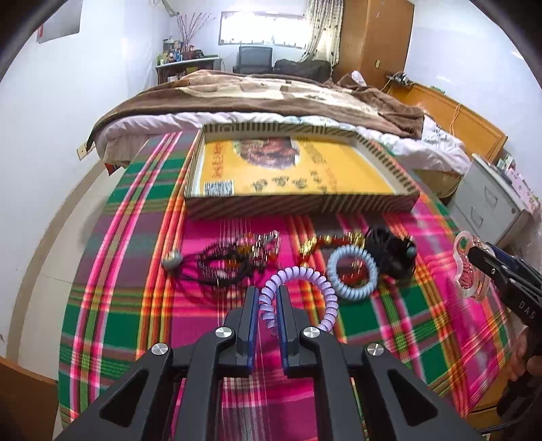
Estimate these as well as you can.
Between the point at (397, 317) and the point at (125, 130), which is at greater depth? the point at (125, 130)
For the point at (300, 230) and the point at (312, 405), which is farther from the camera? the point at (300, 230)
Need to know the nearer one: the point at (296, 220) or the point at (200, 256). the point at (200, 256)
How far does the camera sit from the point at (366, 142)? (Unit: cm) 36.5 cm
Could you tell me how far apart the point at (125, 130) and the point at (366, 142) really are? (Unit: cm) 75.6 cm
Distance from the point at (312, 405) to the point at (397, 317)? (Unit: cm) 11.5 cm
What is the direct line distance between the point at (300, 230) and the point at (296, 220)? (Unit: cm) 1.5 cm
